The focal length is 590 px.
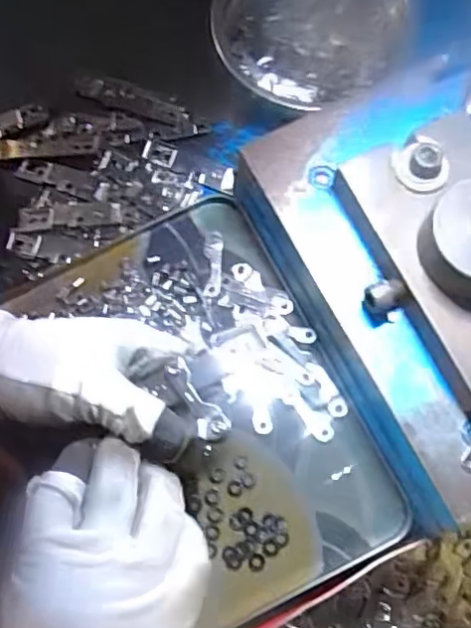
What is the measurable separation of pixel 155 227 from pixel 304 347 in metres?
0.130

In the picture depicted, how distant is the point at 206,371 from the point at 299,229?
0.371 feet

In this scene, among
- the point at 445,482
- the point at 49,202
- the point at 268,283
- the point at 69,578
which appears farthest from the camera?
the point at 49,202

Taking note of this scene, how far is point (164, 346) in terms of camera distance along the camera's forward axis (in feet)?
1.008

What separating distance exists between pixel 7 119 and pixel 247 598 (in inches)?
16.30

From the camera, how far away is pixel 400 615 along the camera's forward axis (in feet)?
1.214

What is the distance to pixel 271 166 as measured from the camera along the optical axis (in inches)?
15.12

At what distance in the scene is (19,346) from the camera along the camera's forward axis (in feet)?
0.972

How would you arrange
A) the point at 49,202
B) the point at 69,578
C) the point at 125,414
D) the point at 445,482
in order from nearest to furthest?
the point at 69,578, the point at 125,414, the point at 445,482, the point at 49,202

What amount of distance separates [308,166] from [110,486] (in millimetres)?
237

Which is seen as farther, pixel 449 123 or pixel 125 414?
pixel 449 123

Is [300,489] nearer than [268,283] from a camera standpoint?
Yes

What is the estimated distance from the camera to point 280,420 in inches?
14.52

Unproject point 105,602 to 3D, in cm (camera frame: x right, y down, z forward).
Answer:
(-5.1, 11.4, 21.8)

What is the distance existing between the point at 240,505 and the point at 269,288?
0.467 ft

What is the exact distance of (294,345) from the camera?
15.01 inches

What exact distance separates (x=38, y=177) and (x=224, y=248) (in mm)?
176

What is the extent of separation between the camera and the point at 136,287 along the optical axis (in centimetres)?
39.5

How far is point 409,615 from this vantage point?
37.0 cm

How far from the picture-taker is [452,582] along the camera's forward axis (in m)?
0.380

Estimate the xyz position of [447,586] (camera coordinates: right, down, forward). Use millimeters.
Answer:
(140, 180, 378)

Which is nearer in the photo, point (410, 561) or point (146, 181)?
point (410, 561)

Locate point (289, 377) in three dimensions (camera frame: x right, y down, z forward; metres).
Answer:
(0.034, 0.041, 0.377)
